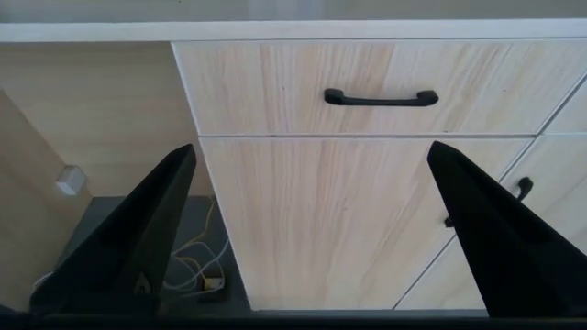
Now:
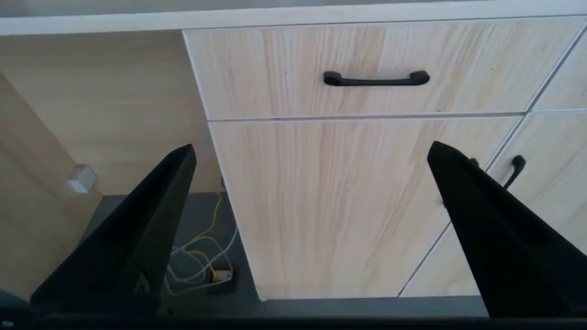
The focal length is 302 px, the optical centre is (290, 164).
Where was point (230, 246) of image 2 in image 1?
[222, 254]
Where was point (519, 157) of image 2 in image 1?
[526, 179]
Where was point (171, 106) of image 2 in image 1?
[165, 109]
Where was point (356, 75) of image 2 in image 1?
[359, 93]
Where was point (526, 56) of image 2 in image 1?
[542, 78]
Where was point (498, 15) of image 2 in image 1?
[516, 35]
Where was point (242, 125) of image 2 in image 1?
[235, 141]
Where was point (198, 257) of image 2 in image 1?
[190, 263]
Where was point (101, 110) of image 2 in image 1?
[92, 110]
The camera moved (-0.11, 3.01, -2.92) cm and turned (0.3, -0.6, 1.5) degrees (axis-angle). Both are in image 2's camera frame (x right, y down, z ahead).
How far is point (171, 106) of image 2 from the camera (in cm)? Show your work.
In image 1: (165, 109)
Lens distortion: small
Corrected for the turn = (165, 109) rotated by (-0.3, 0.6, -1.5) degrees = (167, 114)
Shift in y = 114 - 106 = 8 px, too small to triangulate
Depth by eye: about 102.0 cm
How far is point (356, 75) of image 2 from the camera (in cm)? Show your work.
In image 1: (359, 93)
Lens distortion: small
Corrected for the turn = (359, 93) rotated by (-0.3, 0.6, -1.5) degrees = (360, 93)
Shift in y = 93 - 75 = 18 px
Pixels from centre = 93 - 164 = -71 px
Depth = (focal length * move down - pixels from centre * move ahead) / shift = (302 * 3.01 - (-71) * (-2.92)) / 18 = (909.02 - 207.32) / 18 = 701.7 / 18 = 39.0 cm
